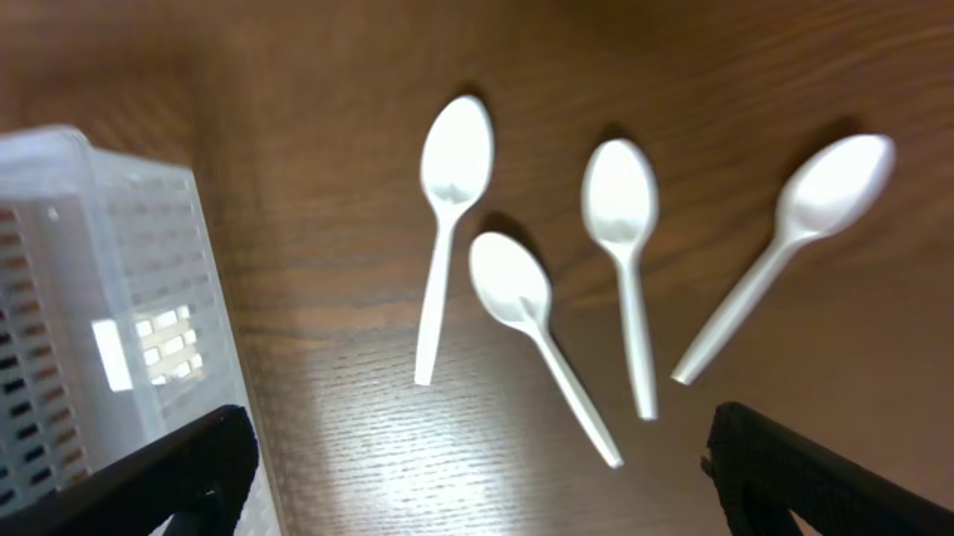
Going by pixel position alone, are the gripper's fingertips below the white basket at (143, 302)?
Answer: yes
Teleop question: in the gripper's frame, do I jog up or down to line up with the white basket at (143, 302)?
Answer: down
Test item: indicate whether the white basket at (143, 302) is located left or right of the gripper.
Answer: left
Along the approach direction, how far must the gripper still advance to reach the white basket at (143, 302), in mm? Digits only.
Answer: 117
